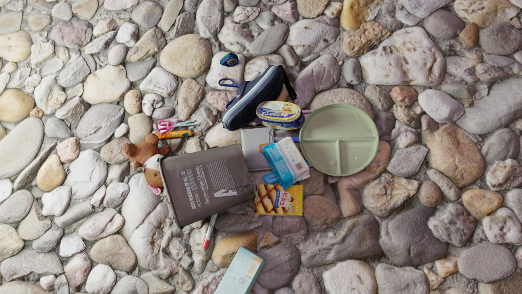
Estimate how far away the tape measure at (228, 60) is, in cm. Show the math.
Edges: (220, 60), (238, 60)
Actual span ≈ 6.3 cm
Apparent span = 238 - 220 = 18 px
Focal length ≈ 370 px
Depth = focal length · actual span / apparent span = 370 · 6.3 / 18 = 129.5 cm
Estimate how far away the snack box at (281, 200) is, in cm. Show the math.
Edges: (254, 198), (303, 200)
Actual span ≈ 14.0 cm
Apparent span = √((303 - 254)² + (200 - 198)²) = 49 px
Depth = focal length · actual span / apparent span = 370 · 14.0 / 49 = 105.7 cm
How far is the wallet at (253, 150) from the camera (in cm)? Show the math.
Edges: (257, 127), (257, 171)
Actual span ≈ 13.2 cm
Apparent span = 171 - 127 = 44 px
Depth = focal length · actual span / apparent span = 370 · 13.2 / 44 = 111.0 cm
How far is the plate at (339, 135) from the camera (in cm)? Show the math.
Edges: (299, 139), (379, 139)
Actual span ≈ 23.7 cm
Apparent span = 379 - 299 = 80 px
Depth = focal length · actual span / apparent span = 370 · 23.7 / 80 = 109.6 cm
